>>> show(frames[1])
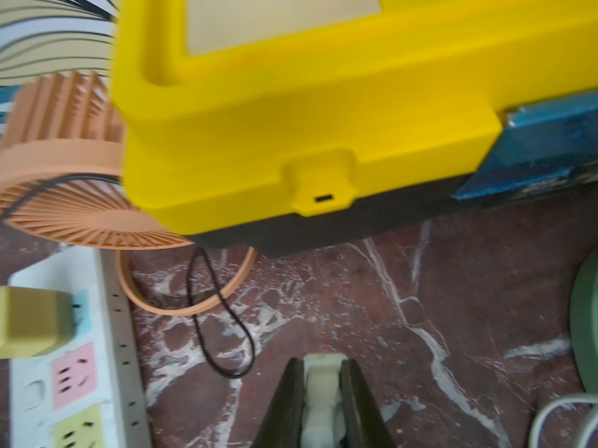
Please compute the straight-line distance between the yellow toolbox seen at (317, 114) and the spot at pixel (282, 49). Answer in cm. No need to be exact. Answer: ~2 cm.
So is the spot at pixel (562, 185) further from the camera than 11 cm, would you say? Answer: Yes.
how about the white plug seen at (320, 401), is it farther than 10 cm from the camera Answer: No.
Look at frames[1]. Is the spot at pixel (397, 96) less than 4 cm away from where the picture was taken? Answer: No.
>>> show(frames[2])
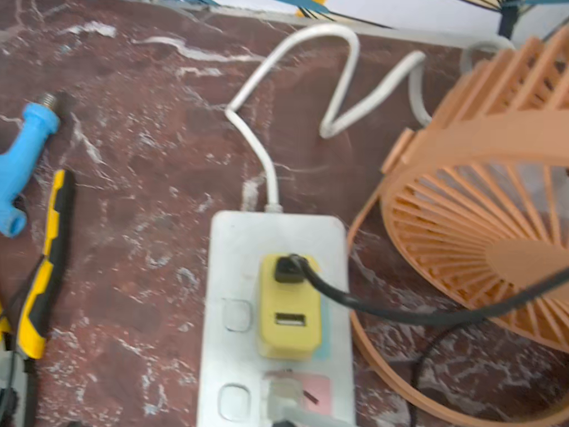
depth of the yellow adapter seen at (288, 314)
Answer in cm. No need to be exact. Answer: ~17 cm.
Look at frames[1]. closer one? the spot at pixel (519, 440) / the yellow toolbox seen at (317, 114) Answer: The yellow toolbox seen at (317, 114).
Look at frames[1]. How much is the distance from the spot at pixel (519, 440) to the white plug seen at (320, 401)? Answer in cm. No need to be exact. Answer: ~21 cm.
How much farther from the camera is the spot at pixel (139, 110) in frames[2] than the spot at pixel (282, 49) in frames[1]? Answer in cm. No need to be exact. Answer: 21 cm.
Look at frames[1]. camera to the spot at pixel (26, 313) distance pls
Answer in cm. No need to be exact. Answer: ~20 cm.
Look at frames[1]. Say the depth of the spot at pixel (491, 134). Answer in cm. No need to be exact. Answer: ~9 cm.
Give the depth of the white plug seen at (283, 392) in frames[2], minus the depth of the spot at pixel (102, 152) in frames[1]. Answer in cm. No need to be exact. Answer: 4 cm.
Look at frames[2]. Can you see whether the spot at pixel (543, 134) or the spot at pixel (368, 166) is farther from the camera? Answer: The spot at pixel (368, 166).
